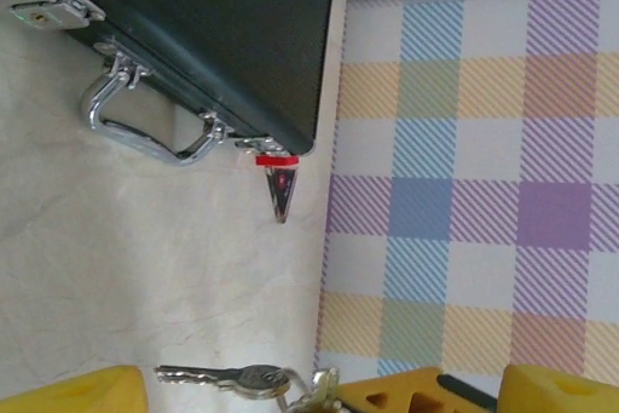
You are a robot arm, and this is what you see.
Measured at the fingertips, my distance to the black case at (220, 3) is 22.8 cm.
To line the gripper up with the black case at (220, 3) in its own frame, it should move 5.3 cm to the left and 6.1 cm up.
